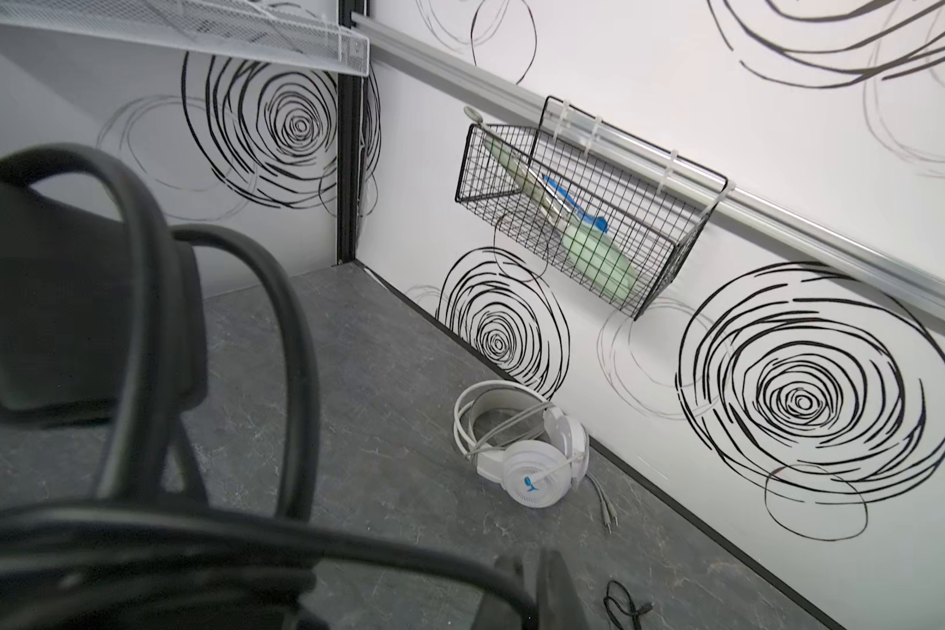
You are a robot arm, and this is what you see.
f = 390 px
### If the hand keeps moving straight where it points, how far until the fingertips are level with the white headphones near (537, 472)?
(a) 18.3 centimetres (b) 31.9 centimetres (c) 10.5 centimetres (d) 55.6 centimetres
b

### Should the end effector go left or right so it's aligned with the white headphones near (537, 472)?
(a) left (b) right
b

